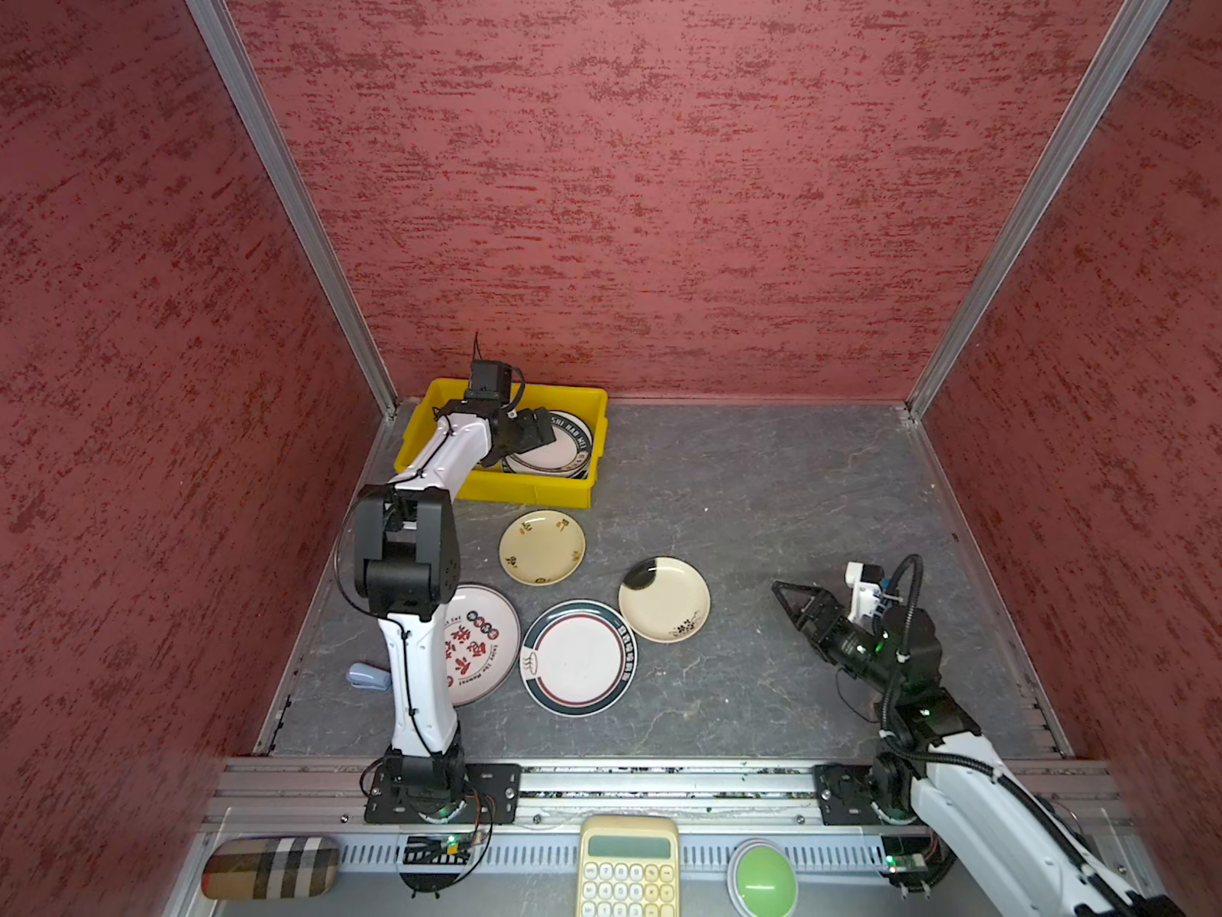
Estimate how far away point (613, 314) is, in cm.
110.2
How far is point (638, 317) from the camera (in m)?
1.108
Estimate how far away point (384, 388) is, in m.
1.229
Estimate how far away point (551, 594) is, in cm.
94.9
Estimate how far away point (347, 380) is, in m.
1.122
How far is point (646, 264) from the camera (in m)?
1.015
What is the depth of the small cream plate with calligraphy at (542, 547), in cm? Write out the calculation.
Real size ≈ 15.9 cm
Edge pixels: (498, 547), (586, 547)
Apparent size = 586 - 498 = 88 px
Focal length ≈ 550 px
Distance = focal length * real size / apparent size = 550 * 15.9 / 88 = 99.4 cm
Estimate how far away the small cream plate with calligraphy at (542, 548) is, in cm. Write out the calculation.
Real size ≈ 15.3 cm
Edge pixels: (542, 507), (542, 588)
Apparent size = 588 - 507 = 81 px
Distance = focal length * real size / apparent size = 550 * 15.3 / 81 = 103.9 cm
